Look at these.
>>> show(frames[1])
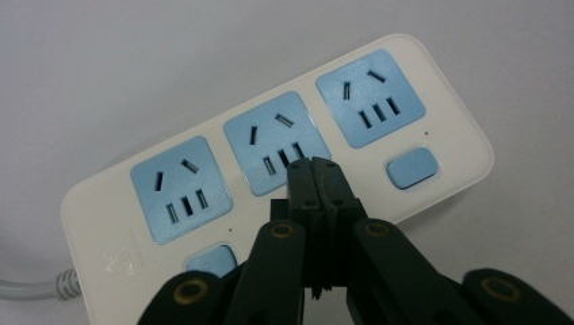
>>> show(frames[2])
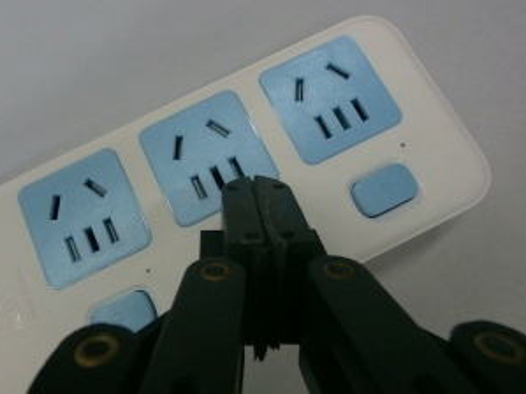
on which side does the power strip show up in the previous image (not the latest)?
left
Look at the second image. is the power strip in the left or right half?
left
